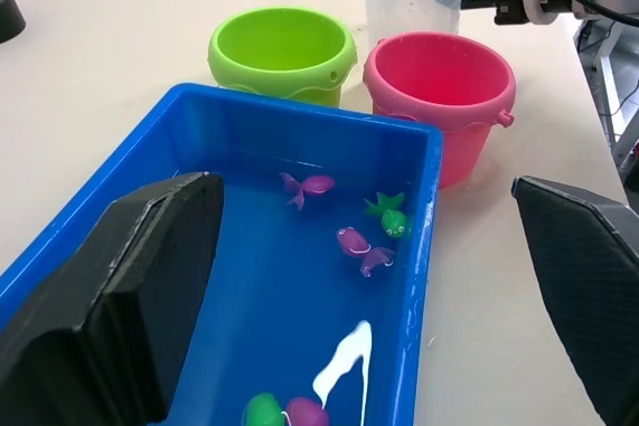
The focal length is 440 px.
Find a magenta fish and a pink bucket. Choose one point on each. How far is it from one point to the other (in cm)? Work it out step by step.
Magenta fish: pixel (354, 245), depth ≈ 29.9 cm
Pink bucket: pixel (443, 81), depth ≈ 39.7 cm
Difference in the image plane ≈ 15.3 cm
Depth difference = 39.7 − 29.9 = 9.8 cm
Distance = √(difference in the image plane² + depth difference²) = √(15.3² + 9.8²) = 18.2 cm
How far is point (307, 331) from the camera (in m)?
0.266
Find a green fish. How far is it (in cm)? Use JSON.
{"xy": [394, 220], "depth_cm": 29.6}
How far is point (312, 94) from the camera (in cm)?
34.6
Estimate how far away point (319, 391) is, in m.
0.241
